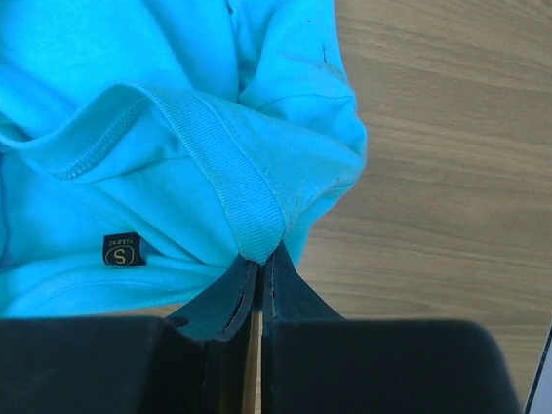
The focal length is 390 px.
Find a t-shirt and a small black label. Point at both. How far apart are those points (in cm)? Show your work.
T-shirt: at (126, 65), depth: about 16.1 cm
Small black label: at (122, 248), depth: about 16.8 cm
Gap across the image: about 7.8 cm
Depth gap = 16.8 - 16.1 = 0.7 cm
Total distance = sqrt(gap across the image^2 + depth gap^2) = sqrt(7.8^2 + 0.7^2) = 7.8 cm
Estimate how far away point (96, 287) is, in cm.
16.8
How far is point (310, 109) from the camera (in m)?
0.177
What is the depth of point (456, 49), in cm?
23.4
